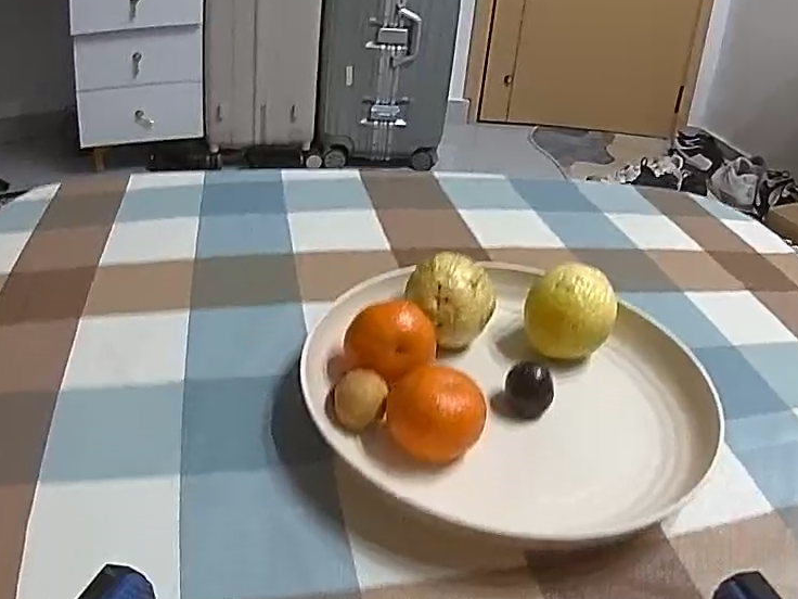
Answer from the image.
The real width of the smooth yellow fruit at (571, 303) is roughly 5 centimetres.
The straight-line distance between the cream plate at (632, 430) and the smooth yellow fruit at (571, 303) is 7 centimetres.
